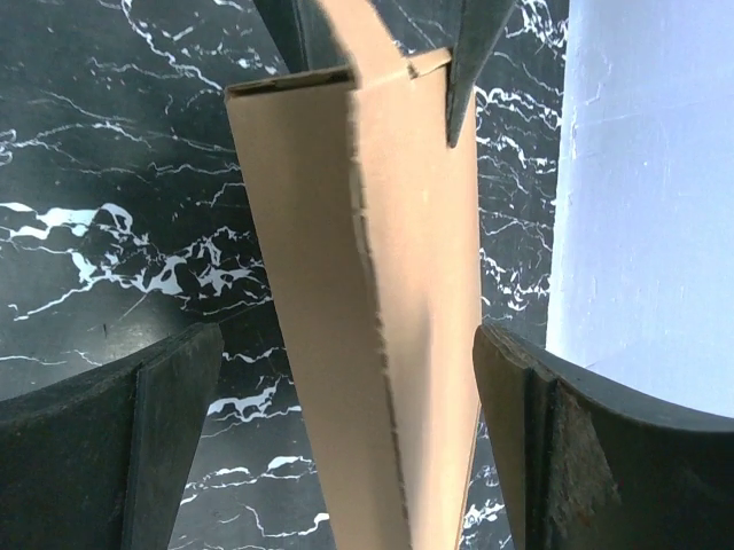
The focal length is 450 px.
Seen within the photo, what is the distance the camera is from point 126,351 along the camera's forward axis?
302 mm

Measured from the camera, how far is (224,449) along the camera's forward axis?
1.129 ft

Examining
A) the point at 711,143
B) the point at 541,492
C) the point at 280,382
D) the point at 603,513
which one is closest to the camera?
the point at 603,513

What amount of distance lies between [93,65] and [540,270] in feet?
1.642

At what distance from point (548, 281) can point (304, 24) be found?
0.483m

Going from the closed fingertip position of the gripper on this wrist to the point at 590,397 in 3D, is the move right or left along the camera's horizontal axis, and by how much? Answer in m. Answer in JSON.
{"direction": "right", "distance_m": 0.047}

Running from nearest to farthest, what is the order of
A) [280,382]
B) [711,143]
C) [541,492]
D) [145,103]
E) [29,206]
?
1. [541,492]
2. [29,206]
3. [145,103]
4. [280,382]
5. [711,143]

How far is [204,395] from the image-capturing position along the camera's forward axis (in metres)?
0.132

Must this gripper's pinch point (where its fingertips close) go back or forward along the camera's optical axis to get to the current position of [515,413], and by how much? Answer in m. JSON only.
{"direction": "back", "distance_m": 0.042}

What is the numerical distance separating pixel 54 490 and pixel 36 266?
259 millimetres

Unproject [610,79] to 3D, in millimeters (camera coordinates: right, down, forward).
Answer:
(304, -250, 559)

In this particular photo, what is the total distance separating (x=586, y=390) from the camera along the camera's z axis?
0.083 m

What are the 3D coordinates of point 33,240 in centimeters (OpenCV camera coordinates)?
(-20.3, -2.4, 27.1)

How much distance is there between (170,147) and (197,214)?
0.163ft

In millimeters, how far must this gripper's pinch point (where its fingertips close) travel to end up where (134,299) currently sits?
216

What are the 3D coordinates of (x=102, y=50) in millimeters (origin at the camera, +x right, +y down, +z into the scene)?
(-171, -147, 287)

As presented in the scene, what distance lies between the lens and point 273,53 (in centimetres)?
35.3

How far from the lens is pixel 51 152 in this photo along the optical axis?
0.274m

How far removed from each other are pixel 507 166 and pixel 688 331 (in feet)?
0.873

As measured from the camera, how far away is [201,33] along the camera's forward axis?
0.321 m

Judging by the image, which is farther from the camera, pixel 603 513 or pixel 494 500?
pixel 494 500

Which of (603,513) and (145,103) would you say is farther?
(145,103)

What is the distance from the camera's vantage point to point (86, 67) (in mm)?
283

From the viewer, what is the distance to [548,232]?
574 millimetres

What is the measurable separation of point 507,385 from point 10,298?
0.291 meters

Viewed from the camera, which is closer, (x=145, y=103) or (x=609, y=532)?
(x=609, y=532)

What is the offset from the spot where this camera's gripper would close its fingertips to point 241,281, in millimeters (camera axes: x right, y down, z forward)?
(-89, -15, 197)
